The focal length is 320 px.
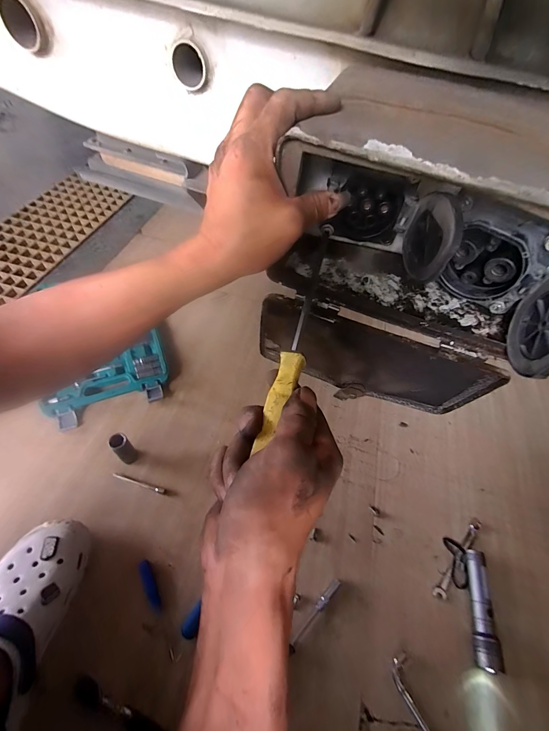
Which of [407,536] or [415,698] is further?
[407,536]

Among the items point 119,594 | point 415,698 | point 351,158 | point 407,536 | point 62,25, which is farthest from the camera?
point 407,536

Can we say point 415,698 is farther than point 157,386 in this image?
No

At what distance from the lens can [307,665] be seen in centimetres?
43.7

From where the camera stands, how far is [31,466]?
0.549m

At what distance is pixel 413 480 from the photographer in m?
0.592

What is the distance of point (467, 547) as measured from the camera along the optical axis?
0.528 m

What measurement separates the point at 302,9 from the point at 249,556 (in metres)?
0.458

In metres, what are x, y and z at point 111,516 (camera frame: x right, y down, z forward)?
(-0.268, 0.249, 0.526)

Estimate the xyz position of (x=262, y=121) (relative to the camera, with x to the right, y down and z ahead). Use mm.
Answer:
(-8, -160, 209)

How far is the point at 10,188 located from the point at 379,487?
4.799 ft

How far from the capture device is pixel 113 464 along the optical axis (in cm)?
57.2

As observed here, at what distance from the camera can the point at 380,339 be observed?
0.303 metres

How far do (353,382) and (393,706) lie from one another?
1.365 feet

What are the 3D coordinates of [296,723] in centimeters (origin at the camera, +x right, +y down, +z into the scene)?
(2.8, 45.2, 40.4)

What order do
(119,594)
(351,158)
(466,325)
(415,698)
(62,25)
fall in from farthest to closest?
1. (119,594)
2. (415,698)
3. (62,25)
4. (466,325)
5. (351,158)

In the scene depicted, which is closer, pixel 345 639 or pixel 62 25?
pixel 62 25

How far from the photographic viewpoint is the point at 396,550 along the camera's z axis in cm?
52.4

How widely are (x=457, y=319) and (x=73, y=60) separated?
54.7cm

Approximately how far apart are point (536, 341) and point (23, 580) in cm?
63.9

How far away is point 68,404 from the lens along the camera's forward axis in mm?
610

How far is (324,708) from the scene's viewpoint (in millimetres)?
409

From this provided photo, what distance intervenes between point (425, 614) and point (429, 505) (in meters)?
0.162
